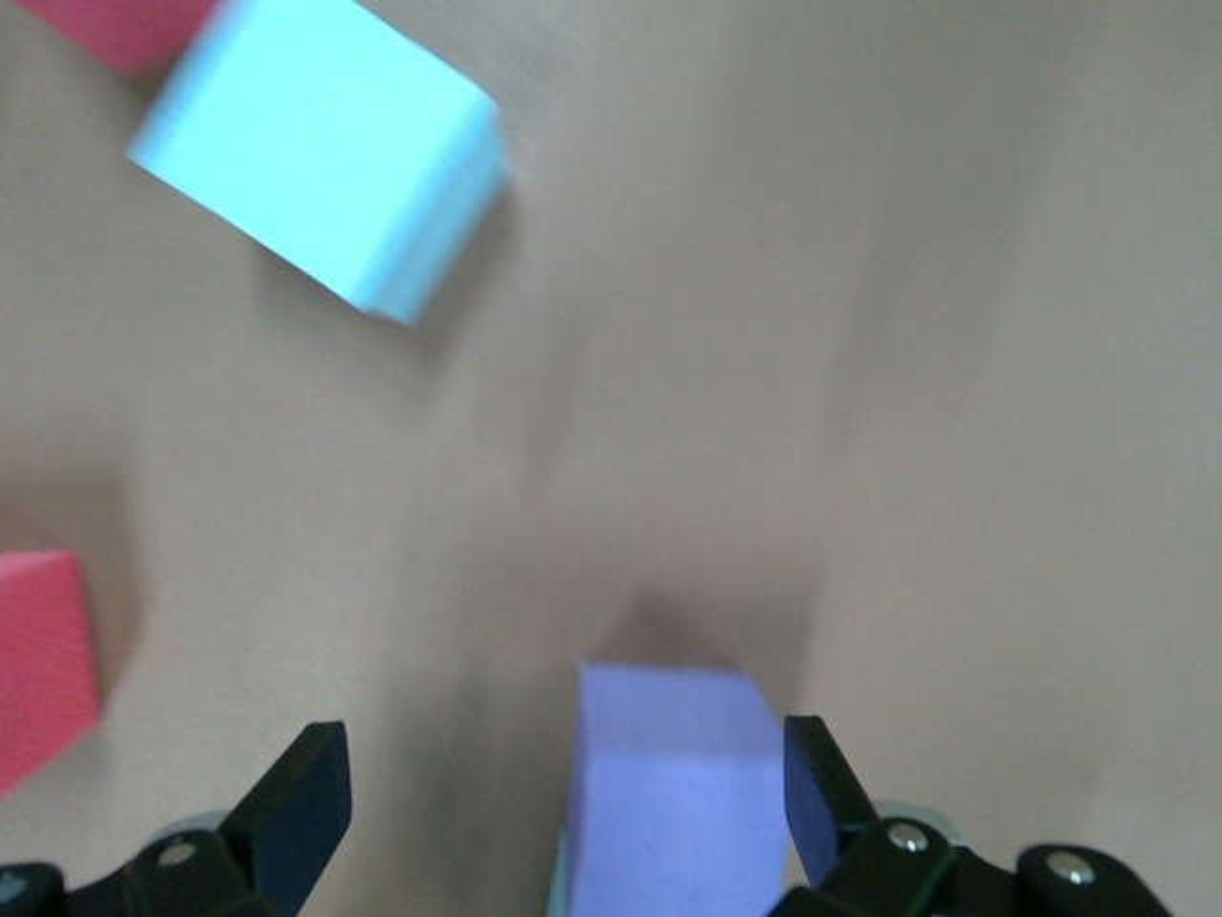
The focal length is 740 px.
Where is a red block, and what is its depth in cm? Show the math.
Location: (48, 686)
Opposite edges: (49, 553), (49, 761)
Size in pixels = 761 - 553 = 208 px
True size: about 6.1 cm
Depth = focal length * true size / size in pixels = 740 * 6.1 / 208 = 21.7 cm
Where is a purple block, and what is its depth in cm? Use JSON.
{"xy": [676, 830], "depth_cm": 19.9}
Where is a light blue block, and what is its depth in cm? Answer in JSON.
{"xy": [346, 148], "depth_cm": 17.2}
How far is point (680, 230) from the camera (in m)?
0.239
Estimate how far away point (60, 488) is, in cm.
23.1
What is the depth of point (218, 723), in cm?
24.3
